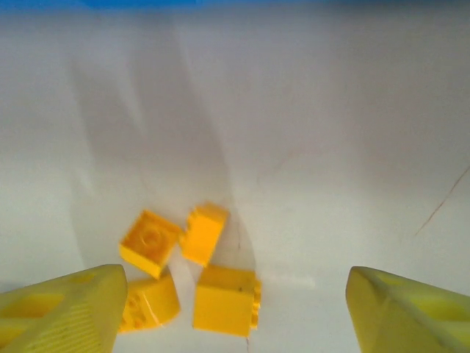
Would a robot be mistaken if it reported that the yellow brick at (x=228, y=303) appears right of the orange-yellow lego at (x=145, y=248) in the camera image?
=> no
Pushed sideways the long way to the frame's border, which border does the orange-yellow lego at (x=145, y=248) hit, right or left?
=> right
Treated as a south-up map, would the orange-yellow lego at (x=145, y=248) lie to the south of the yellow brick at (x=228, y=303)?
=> yes
